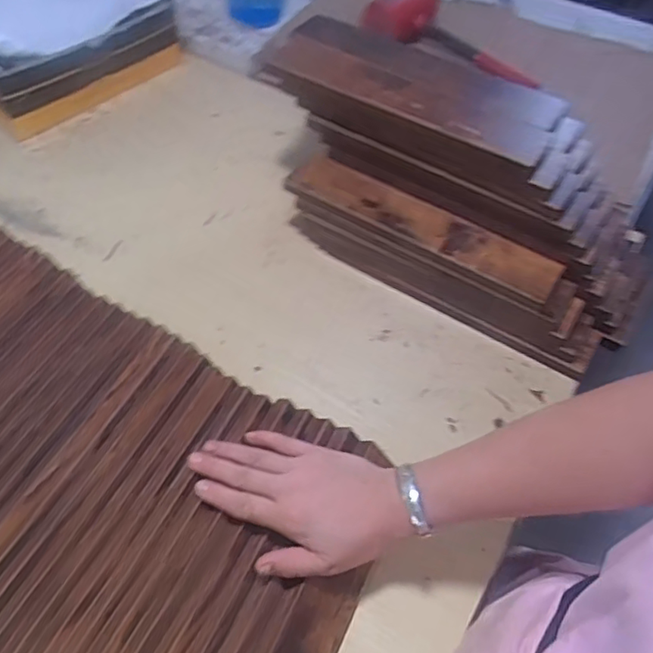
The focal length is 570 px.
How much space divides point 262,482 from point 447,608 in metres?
0.196

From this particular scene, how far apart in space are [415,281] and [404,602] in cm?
34.2

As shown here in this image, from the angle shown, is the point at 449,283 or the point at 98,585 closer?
the point at 98,585

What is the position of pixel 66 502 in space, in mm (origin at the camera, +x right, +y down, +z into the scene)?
(-213, 144, 435)

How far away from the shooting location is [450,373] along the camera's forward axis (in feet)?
2.028

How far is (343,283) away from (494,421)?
0.758 ft

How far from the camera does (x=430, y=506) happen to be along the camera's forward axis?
424mm

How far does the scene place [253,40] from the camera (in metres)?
0.974

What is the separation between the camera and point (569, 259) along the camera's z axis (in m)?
0.609

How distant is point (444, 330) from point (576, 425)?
0.281 meters

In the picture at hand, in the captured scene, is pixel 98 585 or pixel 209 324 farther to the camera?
pixel 209 324

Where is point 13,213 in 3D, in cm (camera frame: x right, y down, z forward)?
(-41.1, -14.8, 71.7)

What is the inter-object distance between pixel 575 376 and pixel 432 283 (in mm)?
178

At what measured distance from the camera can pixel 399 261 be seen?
2.148 ft

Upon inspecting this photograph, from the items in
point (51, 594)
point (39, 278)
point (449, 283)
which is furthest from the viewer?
point (449, 283)

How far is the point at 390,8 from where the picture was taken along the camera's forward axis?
1.019 meters

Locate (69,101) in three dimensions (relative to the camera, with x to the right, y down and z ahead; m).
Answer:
(-0.374, -0.326, 0.812)

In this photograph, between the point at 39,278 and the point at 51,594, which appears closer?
the point at 51,594

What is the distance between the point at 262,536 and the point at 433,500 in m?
0.137

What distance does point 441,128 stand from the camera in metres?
0.597

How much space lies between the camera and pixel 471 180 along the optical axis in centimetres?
61.4

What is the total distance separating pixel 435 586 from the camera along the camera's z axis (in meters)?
0.490

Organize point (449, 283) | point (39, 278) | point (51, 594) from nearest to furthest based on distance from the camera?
1. point (51, 594)
2. point (39, 278)
3. point (449, 283)
